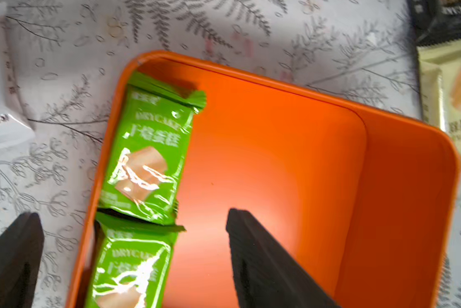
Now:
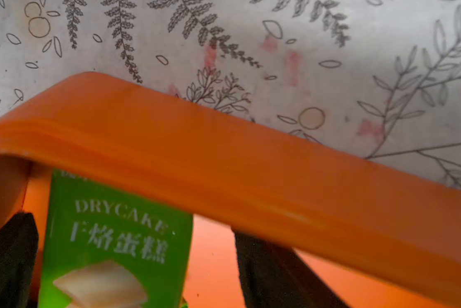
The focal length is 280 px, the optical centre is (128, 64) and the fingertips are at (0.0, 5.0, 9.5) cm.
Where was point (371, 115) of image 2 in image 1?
[285, 69]
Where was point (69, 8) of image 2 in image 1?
[133, 20]
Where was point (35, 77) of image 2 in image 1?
[112, 60]
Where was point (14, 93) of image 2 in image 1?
[98, 70]
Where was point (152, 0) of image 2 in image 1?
[177, 15]
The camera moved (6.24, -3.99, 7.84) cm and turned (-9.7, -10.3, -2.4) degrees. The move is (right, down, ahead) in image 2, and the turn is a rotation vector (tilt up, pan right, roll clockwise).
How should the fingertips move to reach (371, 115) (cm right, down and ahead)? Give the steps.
In image 1: (285, 69)
Lens distortion: small
Corrected for the turn = (285, 69) rotated by (9.7, 10.3, 2.4) degrees = (362, 27)
Shift in y = 27 - 115 = -88 px
Pixels from centre = 27 - 64 = -37 px
Depth = (focal length * move down - pixels from centre * move ahead) / shift = (280 * (-3.99) - (-37) * 7.84) / (-88) = (-1117.2 - (-290.08)) / (-88) = -827.12 / (-88) = 9.4 cm
Right of the camera = (x - centre x) * depth / focal length = (371 - 128) * 9.4 / 280 = 8.2 cm
Down from the camera = (y - centre y) * depth / focal length = (115 - 64) * 9.4 / 280 = 1.7 cm
From the fingertips = (right, down, depth) - fingertips = (8.2, 1.7, 9.4) - (0.0, 5.0, 9.5) = (8.2, -3.3, -0.1) cm
Would the fingertips close on that exact spot? no
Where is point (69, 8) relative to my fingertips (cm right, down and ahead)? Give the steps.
In image 1: (133, 20)
Lens distortion: small
Corrected for the turn = (133, 20) rotated by (9.7, 10.3, 2.4) degrees = (189, -31)
Shift in x = 189 - 69 = 120 px
Pixels from centre = 189 - 128 = 61 px
Depth = (focal length * move right - pixels from centre * move ahead) / shift = (280 * 6.24 - 61 * 7.84) / 120 = (1747.2 - 478.24) / 120 = 1268.96 / 120 = 10.6 cm
Right of the camera = (x - centre x) * depth / focal length = (69 - 128) * 10.6 / 280 = -2.2 cm
Down from the camera = (y - centre y) * depth / focal length = (8 - 64) * 10.6 / 280 = -2.1 cm
From the fingertips = (right, down, depth) - fingertips = (-2.2, -2.1, 10.6) - (0.0, 5.0, 9.5) = (-2.2, -7.1, 1.1) cm
Would the fingertips close on that exact spot? no
